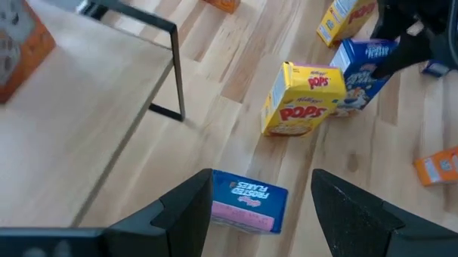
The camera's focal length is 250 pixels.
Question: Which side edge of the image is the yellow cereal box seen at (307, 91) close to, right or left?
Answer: right

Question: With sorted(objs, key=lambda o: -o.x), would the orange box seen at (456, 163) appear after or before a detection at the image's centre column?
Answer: before

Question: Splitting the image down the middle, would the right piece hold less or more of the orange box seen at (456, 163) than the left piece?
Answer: more

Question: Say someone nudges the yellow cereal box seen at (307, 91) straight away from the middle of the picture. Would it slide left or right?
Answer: right

